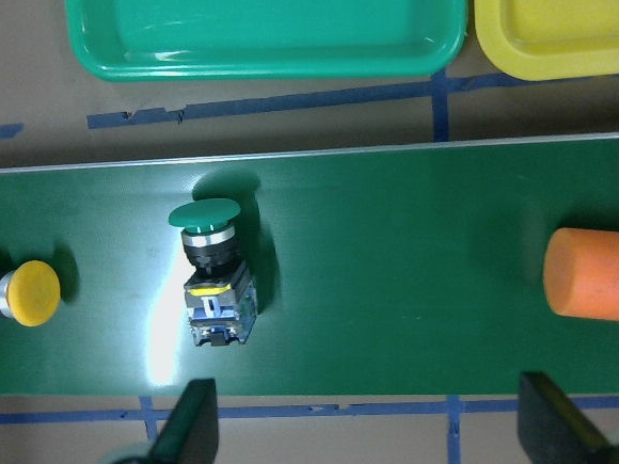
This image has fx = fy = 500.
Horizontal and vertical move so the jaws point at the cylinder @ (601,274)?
4.9 in to the right and 0.6 in up
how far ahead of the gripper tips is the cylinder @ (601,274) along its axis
3.6 in
